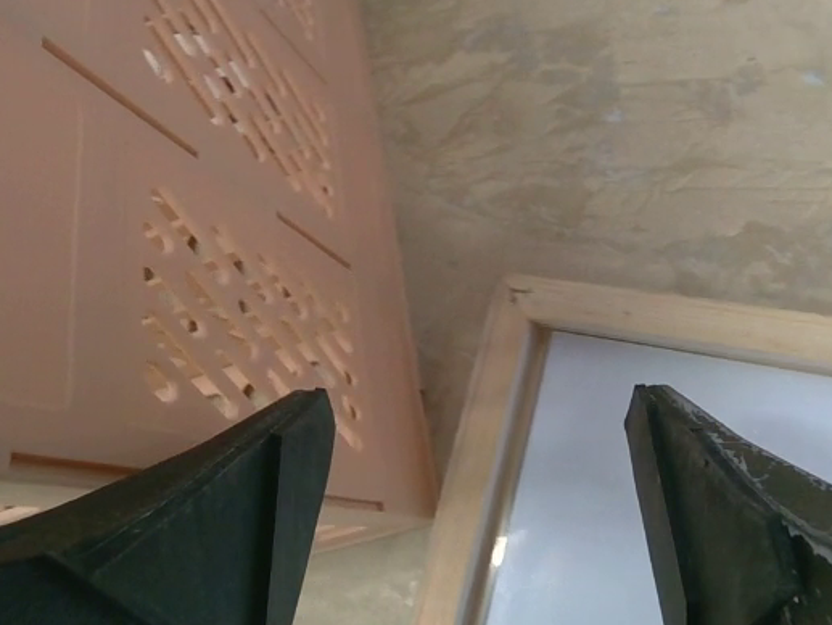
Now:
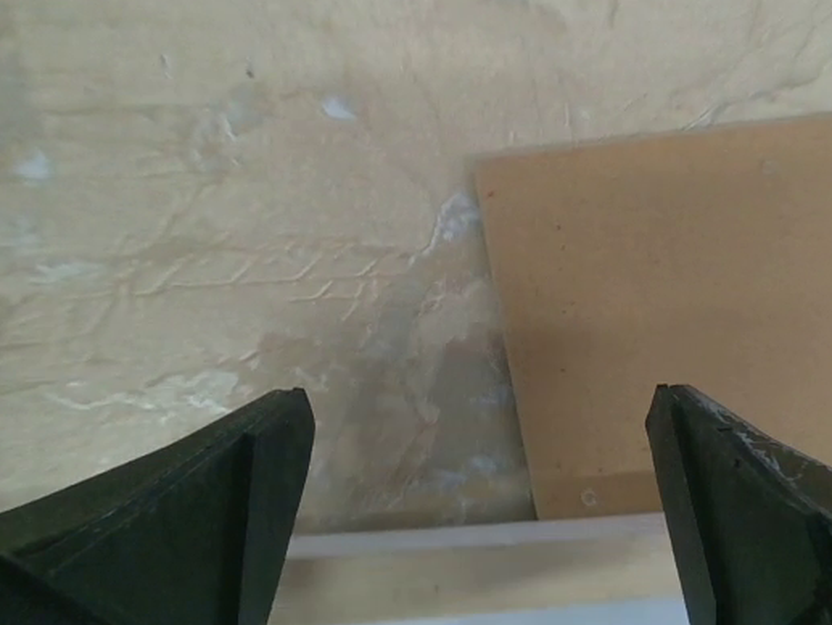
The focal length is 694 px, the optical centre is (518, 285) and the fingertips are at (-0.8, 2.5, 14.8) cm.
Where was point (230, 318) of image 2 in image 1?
[724, 209]
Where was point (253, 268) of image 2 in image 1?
[743, 178]
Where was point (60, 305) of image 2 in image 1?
[618, 194]
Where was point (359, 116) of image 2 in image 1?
[828, 83]
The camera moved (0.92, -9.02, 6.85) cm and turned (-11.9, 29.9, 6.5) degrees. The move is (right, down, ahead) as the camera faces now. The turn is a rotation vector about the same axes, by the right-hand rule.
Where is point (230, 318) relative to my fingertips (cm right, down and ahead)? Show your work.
In image 1: (724, 209)
Lens distortion: small
Corrected for the turn = (724, 209) rotated by (11.9, -29.9, -6.5) degrees = (334, 54)
Shift in y = 54 - 318 = -264 px
Pixels from centre = 54 - 285 = -231 px
Depth = (focal length · move down - pixels from centre · move ahead) / shift = (694 · (-9.02) - (-231) · 6.85) / (-264) = (-6259.88 - (-1582.35)) / (-264) = -4677.53 / (-264) = 17.7 cm
Right of the camera = (x - centre x) · depth / focal length = (230 - 518) · 17.7 / 694 = -7.3 cm
Down from the camera = (y - centre y) · depth / focal length = (318 - 285) · 17.7 / 694 = 0.8 cm
From the fingertips = (right, down, depth) - fingertips = (-7.3, 0.8, 17.7) - (-0.8, 2.5, 14.8) = (-6.5, -1.7, 2.9) cm
Between the fingers? no
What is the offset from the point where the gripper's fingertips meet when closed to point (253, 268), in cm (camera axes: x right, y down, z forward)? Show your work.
In image 1: (743, 178)
Lens distortion: small
Corrected for the turn = (743, 178) rotated by (11.9, -29.9, -6.5) degrees = (350, 20)
Shift in y = 20 - 268 = -248 px
Pixels from centre = 20 - 285 = -265 px
Depth = (focal length · move down - pixels from centre · move ahead) / shift = (694 · (-9.02) - (-265) · 6.85) / (-248) = (-6259.88 - (-1815.25)) / (-248) = -4444.63 / (-248) = 17.9 cm
Right of the camera = (x - centre x) · depth / focal length = (253 - 518) · 17.9 / 694 = -6.8 cm
Down from the camera = (y - centre y) · depth / focal length = (268 - 285) · 17.9 / 694 = -0.4 cm
From the fingertips = (right, down, depth) - fingertips = (-6.8, -0.4, 17.9) - (-0.8, 2.5, 14.8) = (-6.0, -2.9, 3.1) cm
Between the fingers? no
